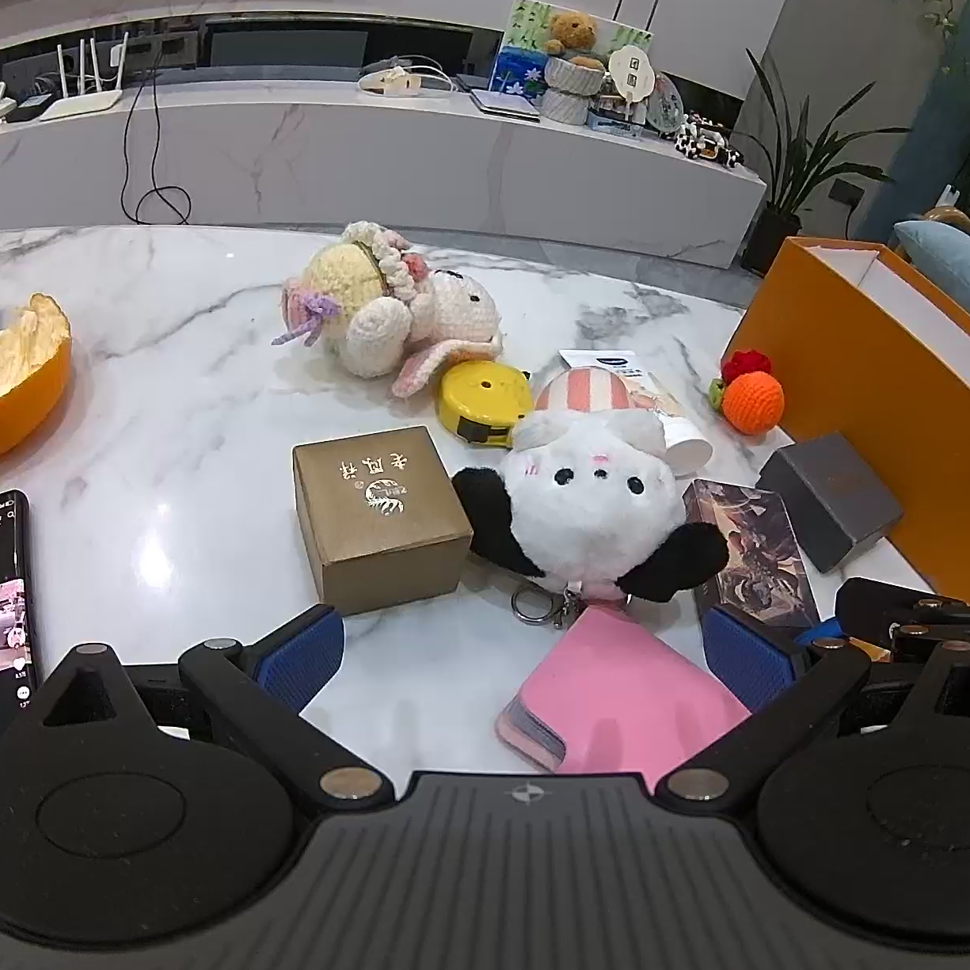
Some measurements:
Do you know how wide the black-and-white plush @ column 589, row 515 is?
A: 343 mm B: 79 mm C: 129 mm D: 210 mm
B
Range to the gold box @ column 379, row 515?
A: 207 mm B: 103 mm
A
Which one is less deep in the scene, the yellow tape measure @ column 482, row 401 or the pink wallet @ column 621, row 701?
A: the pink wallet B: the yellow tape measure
A
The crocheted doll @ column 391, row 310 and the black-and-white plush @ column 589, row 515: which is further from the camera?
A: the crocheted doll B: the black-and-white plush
A
